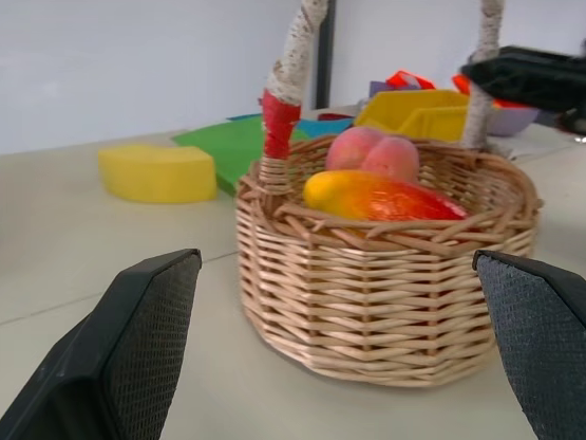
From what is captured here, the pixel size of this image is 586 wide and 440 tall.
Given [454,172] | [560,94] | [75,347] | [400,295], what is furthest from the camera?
[454,172]

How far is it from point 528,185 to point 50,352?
0.266 m

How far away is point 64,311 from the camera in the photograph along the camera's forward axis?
297mm

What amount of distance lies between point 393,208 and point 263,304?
3.70 inches

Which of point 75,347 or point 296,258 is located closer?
point 75,347

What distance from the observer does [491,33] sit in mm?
282

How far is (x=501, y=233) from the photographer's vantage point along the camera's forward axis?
0.212m

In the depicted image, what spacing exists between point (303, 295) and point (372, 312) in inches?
1.50

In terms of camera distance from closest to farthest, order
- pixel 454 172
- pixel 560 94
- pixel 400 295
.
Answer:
pixel 400 295, pixel 560 94, pixel 454 172

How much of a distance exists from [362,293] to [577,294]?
14.5cm

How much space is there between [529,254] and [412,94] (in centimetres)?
48.5

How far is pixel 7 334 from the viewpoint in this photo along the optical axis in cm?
27.4

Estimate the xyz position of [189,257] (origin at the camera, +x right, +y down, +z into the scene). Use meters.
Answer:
(-0.024, 0.009, 0.095)

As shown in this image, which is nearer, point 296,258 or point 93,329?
point 93,329

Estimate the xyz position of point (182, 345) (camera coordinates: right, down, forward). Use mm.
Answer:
(-24, 27, 90)

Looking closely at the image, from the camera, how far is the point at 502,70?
0.283 meters

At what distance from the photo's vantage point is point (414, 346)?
0.724 ft

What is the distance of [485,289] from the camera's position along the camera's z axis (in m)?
0.097

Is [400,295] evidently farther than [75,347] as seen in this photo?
Yes

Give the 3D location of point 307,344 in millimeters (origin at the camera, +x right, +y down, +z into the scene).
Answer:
(9, 72, 239)

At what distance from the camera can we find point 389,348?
0.736 ft

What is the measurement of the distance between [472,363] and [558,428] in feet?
0.599

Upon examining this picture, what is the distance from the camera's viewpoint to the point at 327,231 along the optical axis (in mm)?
212
